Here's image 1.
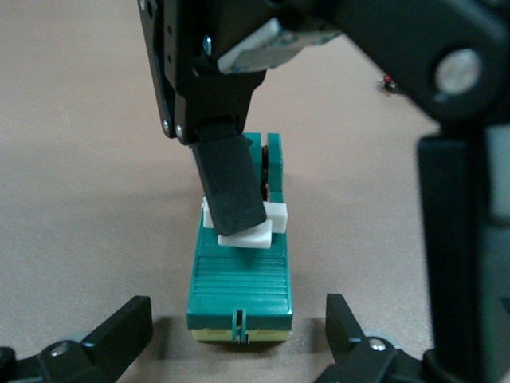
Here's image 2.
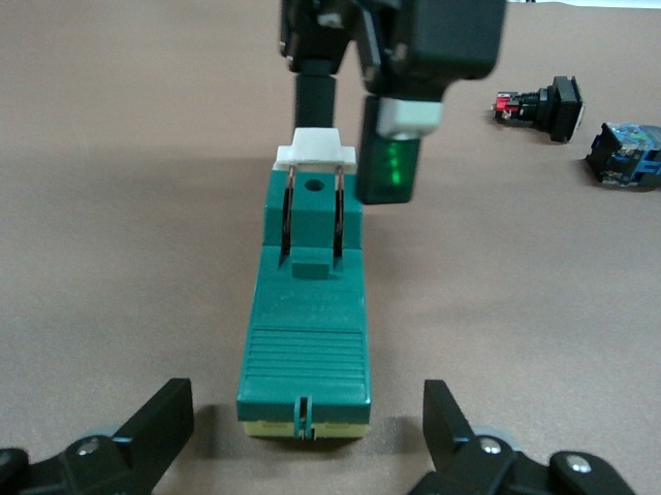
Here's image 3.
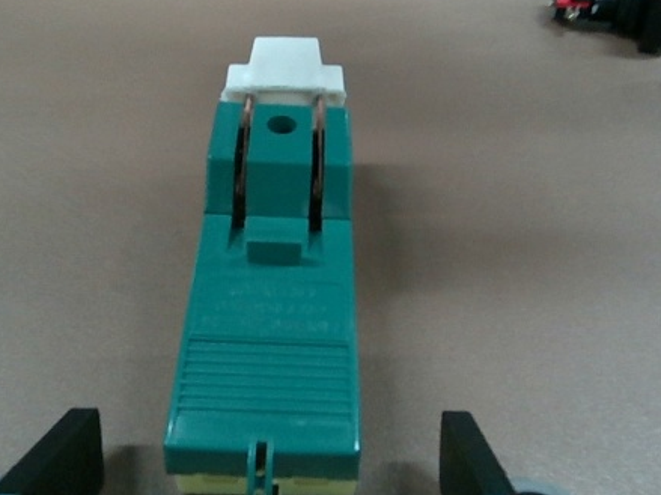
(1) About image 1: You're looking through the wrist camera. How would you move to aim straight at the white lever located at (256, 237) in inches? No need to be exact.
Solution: right by 0 inches, then up by 2 inches
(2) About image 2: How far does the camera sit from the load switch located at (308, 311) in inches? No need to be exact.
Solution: 6 inches
